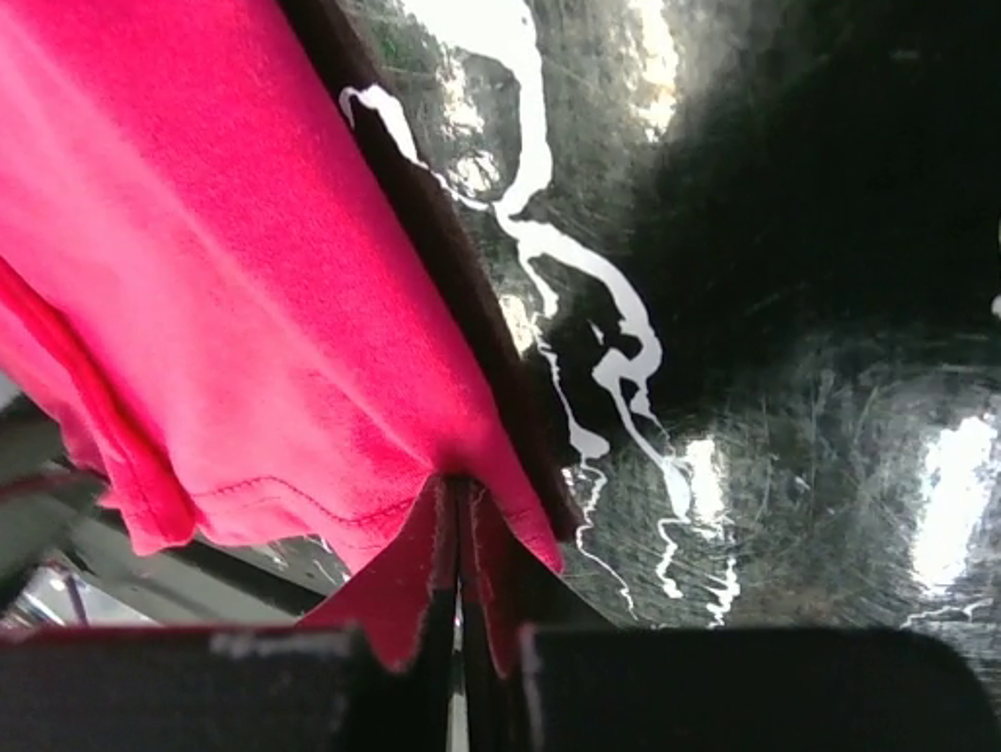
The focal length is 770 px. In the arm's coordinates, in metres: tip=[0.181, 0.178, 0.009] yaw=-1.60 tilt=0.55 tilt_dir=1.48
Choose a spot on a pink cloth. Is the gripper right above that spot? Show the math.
Pink cloth: pixel (98, 150)
Going straight down, the gripper lands at: (469, 476)
Error right in the image ≈ -0.060 m
Error up in the image ≈ 0.060 m
Image right, in the arm's axes = (cos(yaw), sin(yaw)) = (cos(-1.60), sin(-1.60)) = (-0.029, -1.000)
Image up, in the arm's axes = (-sin(yaw), cos(yaw)) = (1.000, -0.029)
Move = error right × image right + error up × image up = -0.060 × (-0.029, -1.000) + 0.060 × (1.000, -0.029) = (0.062, 0.058) m
Target = tip + move = (0.181, 0.178) + (0.062, 0.058) = (0.243, 0.236) m
Length of the move = √(0.062² + 0.058²) = 0.085 m
Lined up (within 0.02 m)? 0.085 ≥ 0.02, so no
